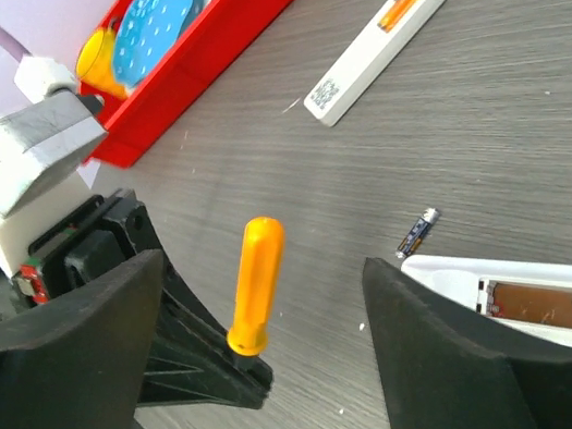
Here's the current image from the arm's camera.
Moving the white remote away from the photo's centre by pushing: which side is the pusher on, right or left?
Answer: left
If this photo were printed as a transparency, would the white remote appear on the right or left when viewed face-up?
Answer: right
